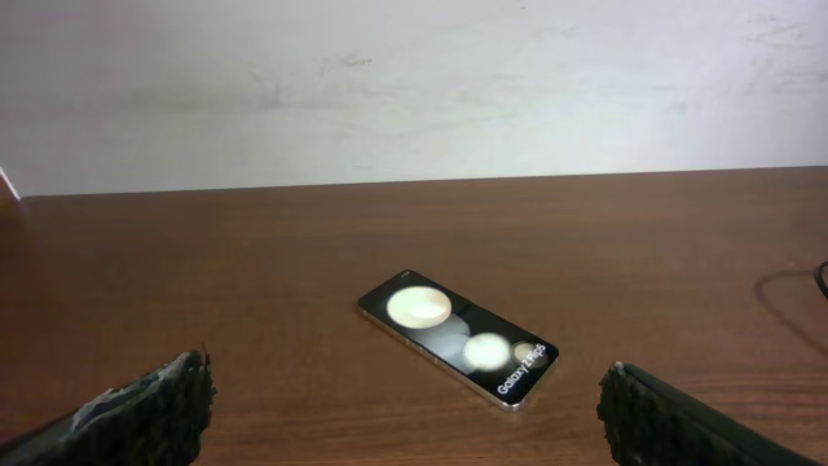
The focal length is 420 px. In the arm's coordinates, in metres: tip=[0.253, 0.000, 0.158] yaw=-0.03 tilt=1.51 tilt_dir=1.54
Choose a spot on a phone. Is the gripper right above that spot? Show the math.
Phone: at (498, 357)
Spot straight below the gripper: below the picture
Error right in the picture ≈ 0.058 m
Error up in the picture ≈ 0.166 m
Picture right, in the arm's axes = (cos(yaw), sin(yaw)) = (cos(-0.03), sin(-0.03)) = (1.000, -0.030)
Picture up, in the arm's axes = (-sin(yaw), cos(yaw)) = (0.030, 1.000)
Move = error right * picture right + error up * picture up = 0.058 * (1.000, -0.030) + 0.166 * (0.030, 1.000) = (0.063, 0.164) m
New position = tip + move = (0.253, 0.000) + (0.063, 0.164) = (0.316, 0.164) m
Distance to move = sqrt(0.063^2 + 0.164^2) = 0.176 m
Lined up (within 0.02 m)? 0.176 >= 0.02, so no
